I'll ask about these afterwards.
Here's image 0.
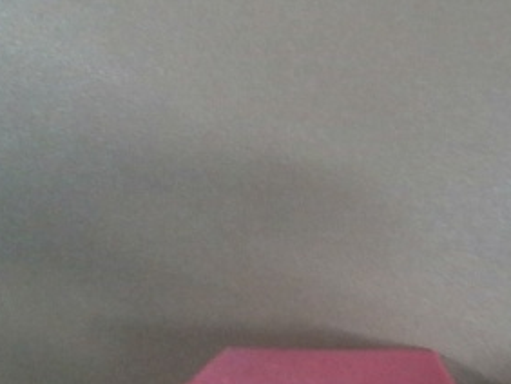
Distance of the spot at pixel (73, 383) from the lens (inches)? around 8.0 in
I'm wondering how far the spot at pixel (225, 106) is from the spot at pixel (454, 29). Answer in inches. around 2.6 in
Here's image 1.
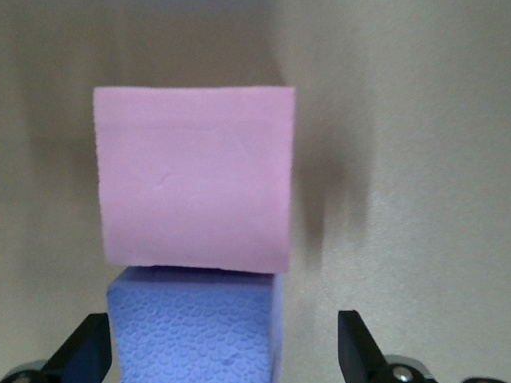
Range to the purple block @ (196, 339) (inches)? around 5.1 in
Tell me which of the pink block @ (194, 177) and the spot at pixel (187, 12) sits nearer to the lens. the pink block @ (194, 177)
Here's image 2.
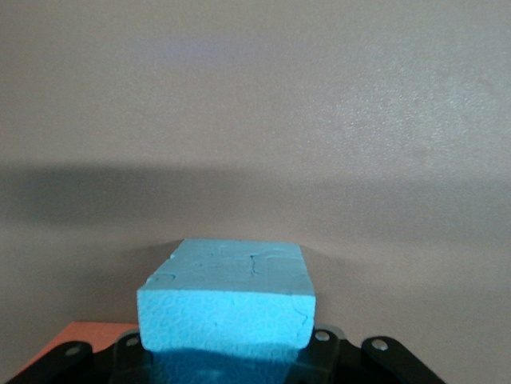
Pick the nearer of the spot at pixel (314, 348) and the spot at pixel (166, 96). the spot at pixel (314, 348)
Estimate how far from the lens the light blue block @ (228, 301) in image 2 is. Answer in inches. around 4.0 in
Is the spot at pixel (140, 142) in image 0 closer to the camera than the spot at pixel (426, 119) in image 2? no
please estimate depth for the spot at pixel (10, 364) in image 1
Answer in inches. around 8.4 in
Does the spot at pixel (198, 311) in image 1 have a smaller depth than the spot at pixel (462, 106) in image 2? yes
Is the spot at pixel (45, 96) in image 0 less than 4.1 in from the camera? no
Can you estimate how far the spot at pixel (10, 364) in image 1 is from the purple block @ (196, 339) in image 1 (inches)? around 6.0 in
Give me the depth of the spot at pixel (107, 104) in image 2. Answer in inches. around 6.0 in
